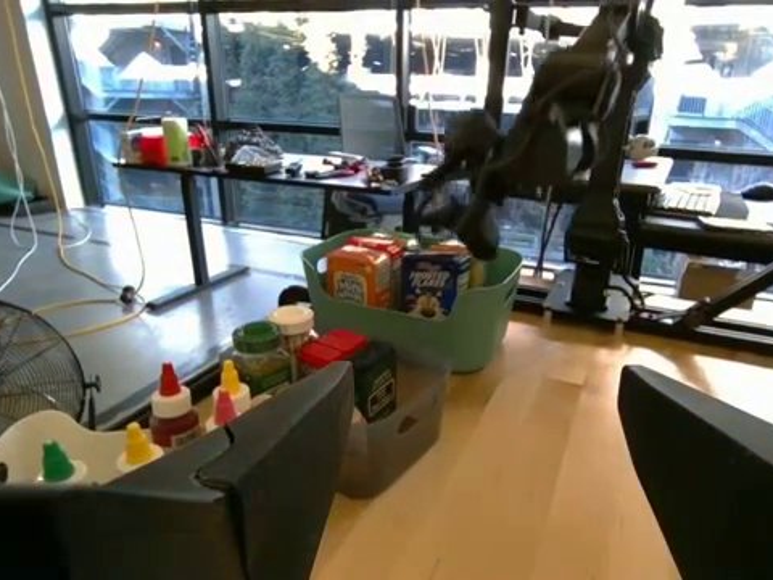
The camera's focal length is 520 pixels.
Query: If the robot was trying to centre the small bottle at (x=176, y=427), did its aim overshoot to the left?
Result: no
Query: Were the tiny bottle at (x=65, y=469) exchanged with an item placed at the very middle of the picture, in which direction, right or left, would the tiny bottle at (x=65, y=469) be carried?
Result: right
